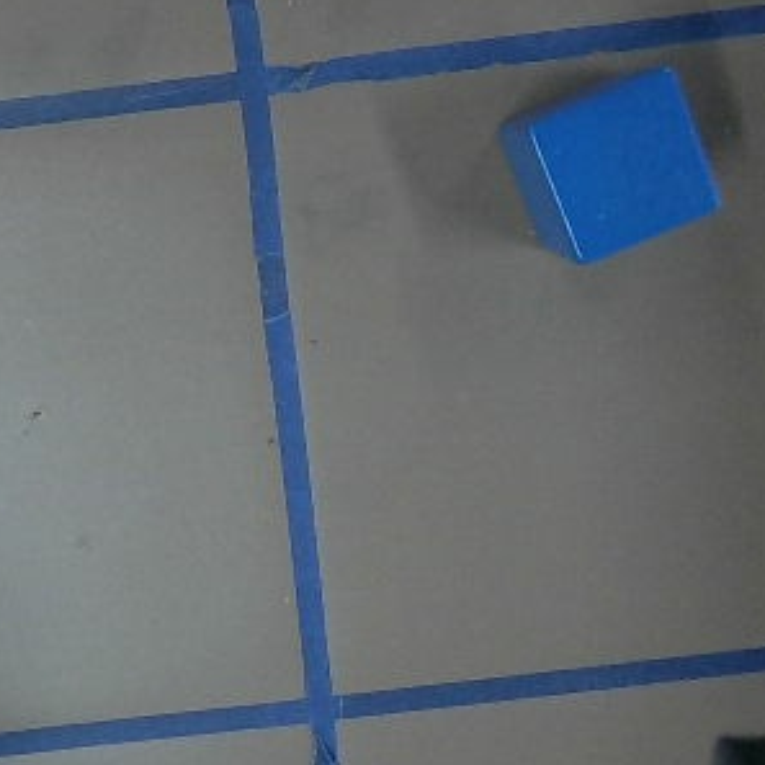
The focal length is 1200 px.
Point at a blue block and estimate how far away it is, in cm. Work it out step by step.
Position in the image: (611, 166)
Endpoints: (525, 200), (700, 137)
Apparent span = √((700 − 525)² + (200 − 137)²) = 186 px
Real span ≈ 5.9 cm
Depth = focal length × real span / apparent span = 1200 × 5.9 / 186 = 38.1 cm
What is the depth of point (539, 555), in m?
0.456
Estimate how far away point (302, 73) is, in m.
0.425
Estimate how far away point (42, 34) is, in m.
0.423
